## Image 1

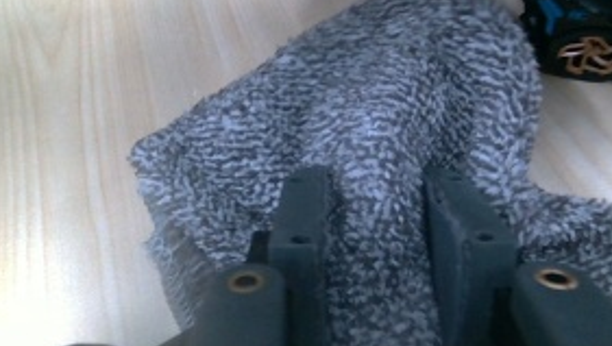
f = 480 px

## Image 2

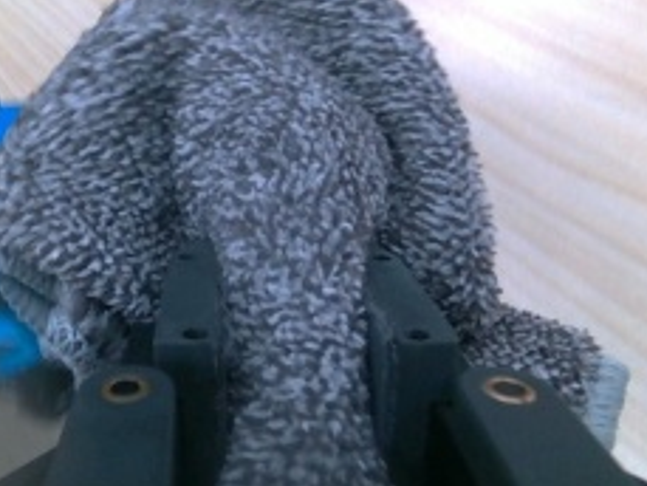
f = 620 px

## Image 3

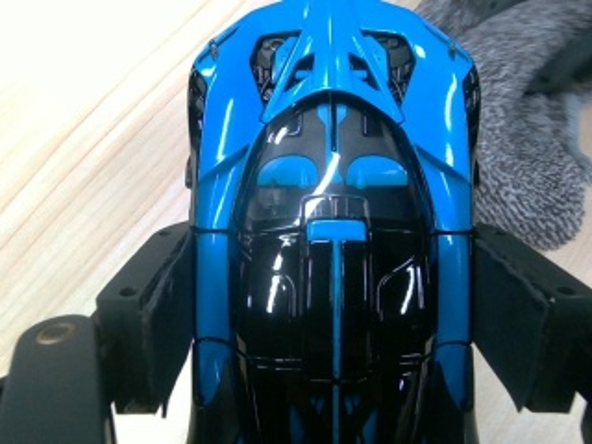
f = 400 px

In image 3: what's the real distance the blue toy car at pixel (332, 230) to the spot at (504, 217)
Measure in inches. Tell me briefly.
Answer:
About 4.0 in, straight-line.
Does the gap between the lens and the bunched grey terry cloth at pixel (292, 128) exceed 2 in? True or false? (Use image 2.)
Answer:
true
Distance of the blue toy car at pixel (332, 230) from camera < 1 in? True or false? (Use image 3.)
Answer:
false
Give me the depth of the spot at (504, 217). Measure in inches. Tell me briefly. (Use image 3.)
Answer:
The depth is 5.9 in.
